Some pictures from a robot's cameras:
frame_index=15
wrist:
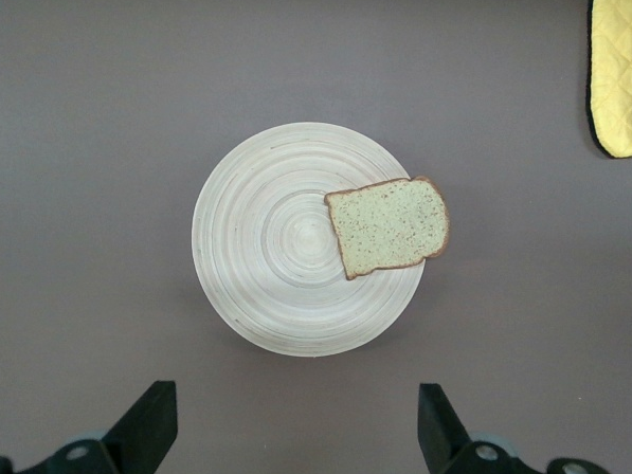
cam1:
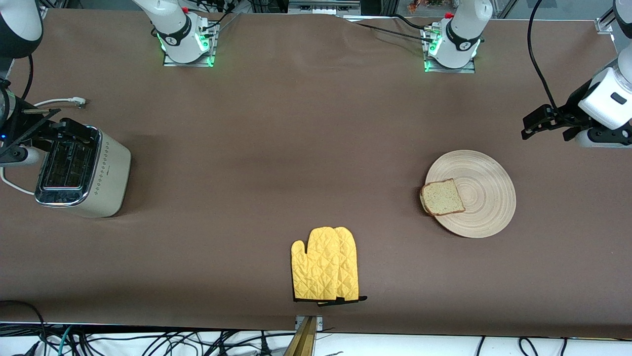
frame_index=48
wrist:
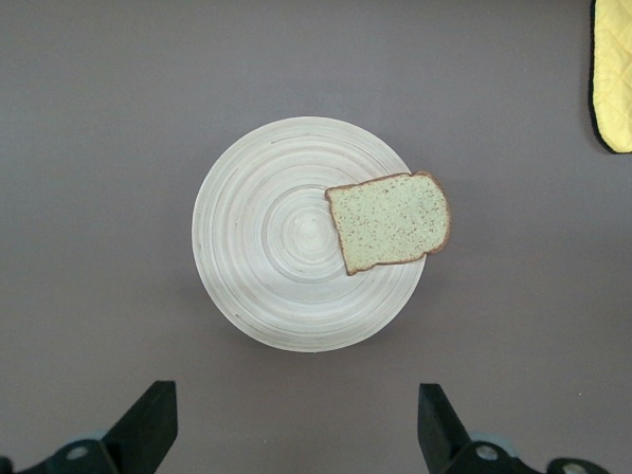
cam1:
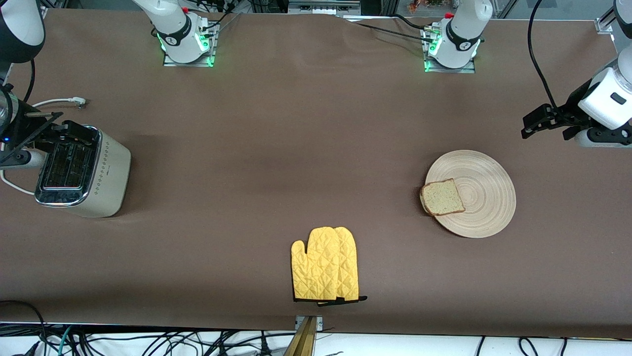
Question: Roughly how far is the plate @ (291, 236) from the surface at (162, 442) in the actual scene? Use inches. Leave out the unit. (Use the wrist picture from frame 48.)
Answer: 16.2

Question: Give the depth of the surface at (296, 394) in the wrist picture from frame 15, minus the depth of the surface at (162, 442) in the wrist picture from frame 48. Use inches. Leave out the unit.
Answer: 17.2

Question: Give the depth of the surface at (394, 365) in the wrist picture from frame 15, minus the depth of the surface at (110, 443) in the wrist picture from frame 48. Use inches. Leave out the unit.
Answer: 18.0

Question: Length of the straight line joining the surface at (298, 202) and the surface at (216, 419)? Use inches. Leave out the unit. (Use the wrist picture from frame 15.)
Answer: 12.9

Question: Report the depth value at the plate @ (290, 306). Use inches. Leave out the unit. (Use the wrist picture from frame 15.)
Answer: 21.7

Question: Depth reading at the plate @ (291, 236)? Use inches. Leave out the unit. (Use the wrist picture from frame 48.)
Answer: 21.5

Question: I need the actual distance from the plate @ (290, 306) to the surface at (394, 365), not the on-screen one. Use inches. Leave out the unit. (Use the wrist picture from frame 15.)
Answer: 6.7

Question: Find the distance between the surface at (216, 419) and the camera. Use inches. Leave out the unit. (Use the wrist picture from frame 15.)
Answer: 22.8

